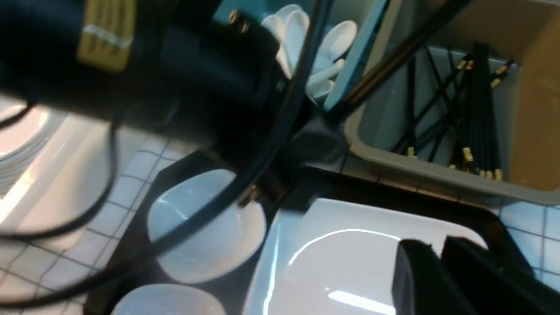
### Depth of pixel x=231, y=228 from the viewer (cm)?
47.0

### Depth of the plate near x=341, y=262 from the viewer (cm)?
44.0

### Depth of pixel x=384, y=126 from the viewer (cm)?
53.3

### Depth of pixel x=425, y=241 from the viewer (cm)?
43.9

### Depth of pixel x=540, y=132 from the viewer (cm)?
46.0

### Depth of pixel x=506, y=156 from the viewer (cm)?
50.1

